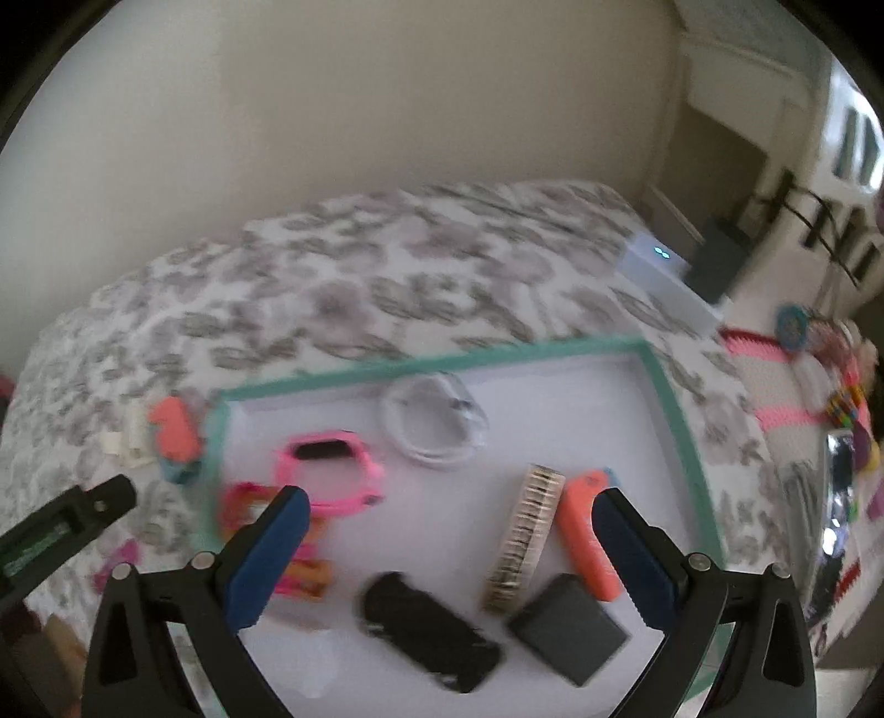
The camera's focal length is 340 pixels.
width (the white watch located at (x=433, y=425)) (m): 0.05
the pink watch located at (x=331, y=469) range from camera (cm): 19
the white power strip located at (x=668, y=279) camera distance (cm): 24
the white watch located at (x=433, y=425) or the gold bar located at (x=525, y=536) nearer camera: gold bar
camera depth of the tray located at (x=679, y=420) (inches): 7
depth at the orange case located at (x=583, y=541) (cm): 15
